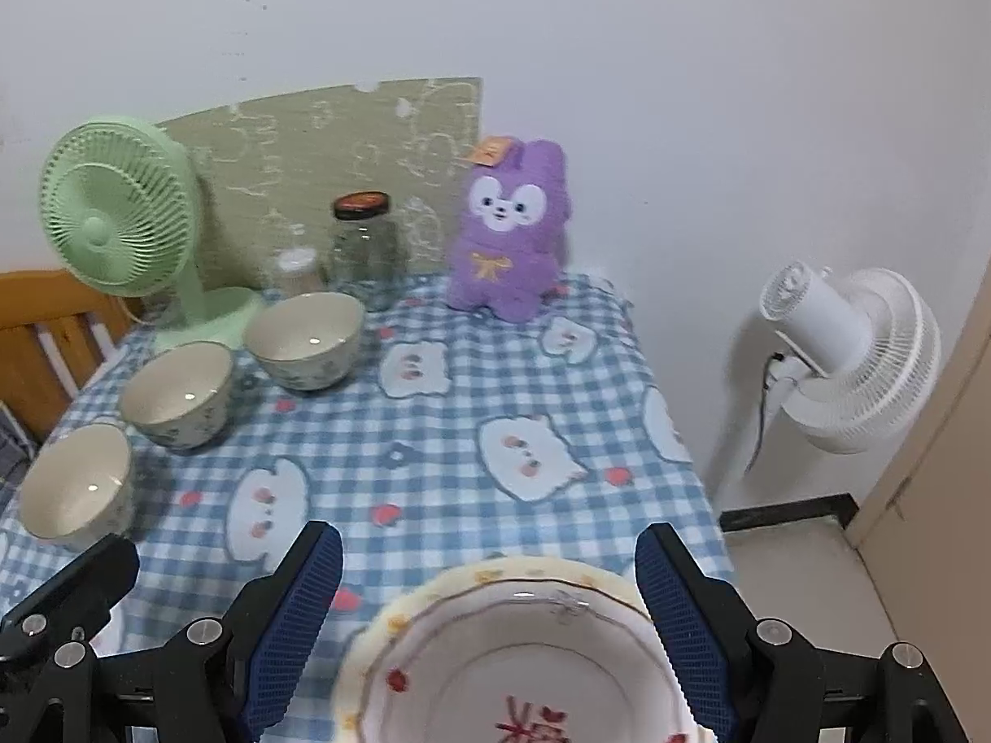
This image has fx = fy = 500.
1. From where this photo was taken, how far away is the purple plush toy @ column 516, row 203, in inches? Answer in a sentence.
The distance between the lens and the purple plush toy @ column 516, row 203 is 21.2 inches.
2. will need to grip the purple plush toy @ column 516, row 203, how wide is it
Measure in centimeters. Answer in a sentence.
The purple plush toy @ column 516, row 203 is roughly 11.8 centimeters across.
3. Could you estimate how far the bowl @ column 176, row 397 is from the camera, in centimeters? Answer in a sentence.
Along the camera's viewing axis, the bowl @ column 176, row 397 is 44.1 centimeters out.
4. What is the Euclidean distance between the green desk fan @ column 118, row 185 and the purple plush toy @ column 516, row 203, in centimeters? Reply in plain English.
Straight-line distance, the green desk fan @ column 118, row 185 to the purple plush toy @ column 516, row 203: 42.9 centimeters.
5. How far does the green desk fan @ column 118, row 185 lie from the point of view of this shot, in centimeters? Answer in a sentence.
From the lens, the green desk fan @ column 118, row 185 is about 34.9 centimeters away.
